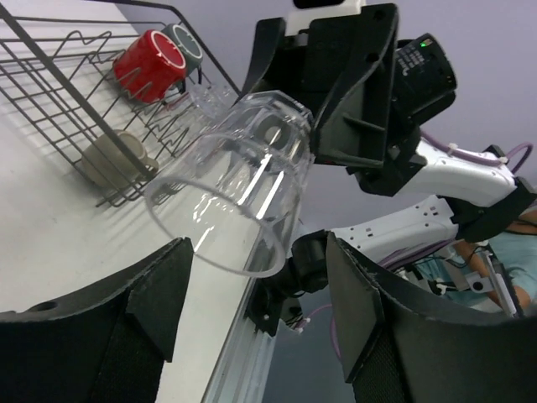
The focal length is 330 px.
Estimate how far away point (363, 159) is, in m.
0.200
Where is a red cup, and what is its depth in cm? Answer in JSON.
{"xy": [152, 65], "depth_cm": 50.7}
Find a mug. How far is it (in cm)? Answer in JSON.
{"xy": [187, 44], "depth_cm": 60.2}
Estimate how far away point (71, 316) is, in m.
0.065
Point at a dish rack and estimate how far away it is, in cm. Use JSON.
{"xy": [70, 108], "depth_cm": 43.9}
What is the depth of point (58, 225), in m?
0.356
